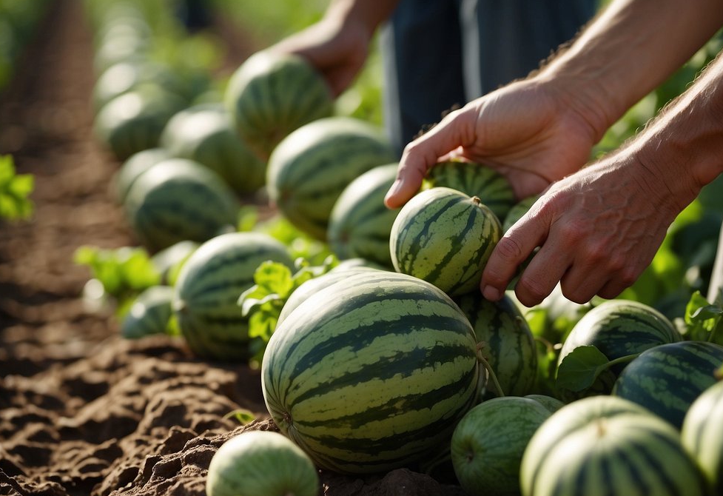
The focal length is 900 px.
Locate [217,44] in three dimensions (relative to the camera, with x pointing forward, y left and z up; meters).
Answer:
(21.12, 3.35, 4.73)

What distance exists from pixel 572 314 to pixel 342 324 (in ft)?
4.17

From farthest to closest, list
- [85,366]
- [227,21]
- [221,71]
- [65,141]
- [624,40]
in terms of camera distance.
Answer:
[227,21] → [221,71] → [65,141] → [85,366] → [624,40]

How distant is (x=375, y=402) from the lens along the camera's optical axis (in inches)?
102

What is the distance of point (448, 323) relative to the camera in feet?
8.97

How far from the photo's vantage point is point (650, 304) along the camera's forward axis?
163 inches

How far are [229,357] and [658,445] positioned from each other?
2757mm

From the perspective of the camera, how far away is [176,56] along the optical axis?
1316 centimetres

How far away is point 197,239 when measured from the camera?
5.99 meters

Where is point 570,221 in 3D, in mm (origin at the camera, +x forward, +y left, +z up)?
(2866, -670, 84)

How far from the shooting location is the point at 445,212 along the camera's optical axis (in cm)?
300

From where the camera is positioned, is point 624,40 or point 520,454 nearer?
point 520,454

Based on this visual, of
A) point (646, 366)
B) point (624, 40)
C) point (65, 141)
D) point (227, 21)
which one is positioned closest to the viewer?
point (646, 366)

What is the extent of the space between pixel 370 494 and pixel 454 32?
430 cm

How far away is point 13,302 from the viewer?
596 centimetres

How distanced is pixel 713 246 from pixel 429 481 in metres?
2.44

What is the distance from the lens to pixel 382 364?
2.59 m

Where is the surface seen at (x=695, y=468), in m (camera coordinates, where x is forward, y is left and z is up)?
(1.97, -0.75, -0.49)

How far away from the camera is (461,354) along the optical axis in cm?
272

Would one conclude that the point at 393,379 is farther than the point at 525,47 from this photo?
No

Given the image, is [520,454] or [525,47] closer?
[520,454]

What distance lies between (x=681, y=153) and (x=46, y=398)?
3140 mm

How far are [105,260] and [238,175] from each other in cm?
200
